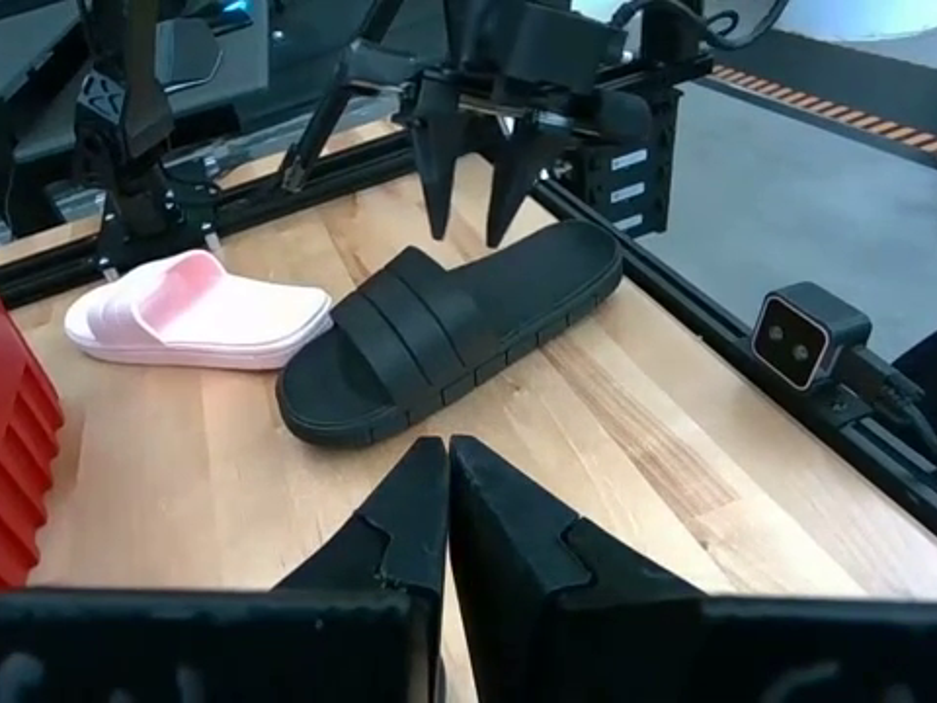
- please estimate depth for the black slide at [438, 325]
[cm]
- 38.8 centimeters
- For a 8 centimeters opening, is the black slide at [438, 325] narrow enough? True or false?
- false
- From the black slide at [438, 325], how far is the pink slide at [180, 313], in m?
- 0.238 meters
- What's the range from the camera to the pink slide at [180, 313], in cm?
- 51.6 centimeters
